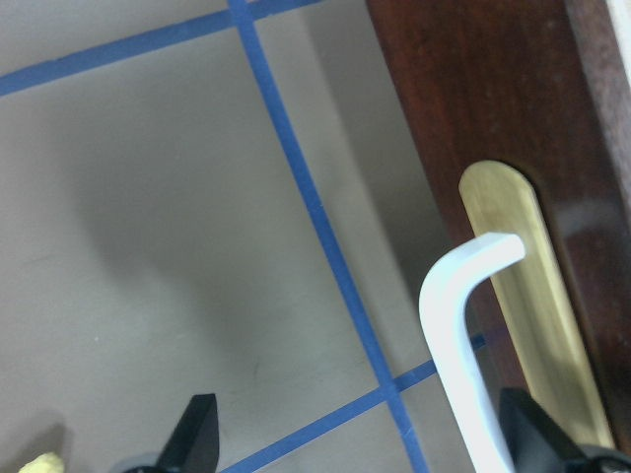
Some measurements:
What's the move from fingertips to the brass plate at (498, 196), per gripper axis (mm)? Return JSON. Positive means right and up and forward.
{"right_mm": 42, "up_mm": 72, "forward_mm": -15}
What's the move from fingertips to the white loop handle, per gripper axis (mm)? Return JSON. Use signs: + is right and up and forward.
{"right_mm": 31, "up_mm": 52, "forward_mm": -20}
